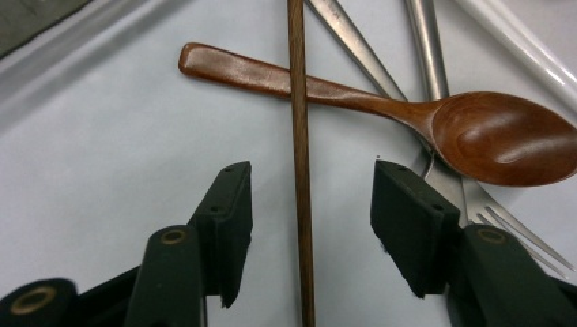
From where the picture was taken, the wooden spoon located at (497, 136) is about 12.9cm away.
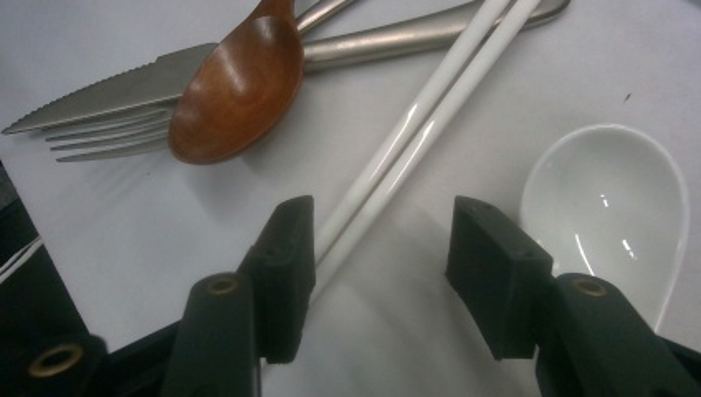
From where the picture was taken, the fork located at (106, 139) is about 14.6cm away.
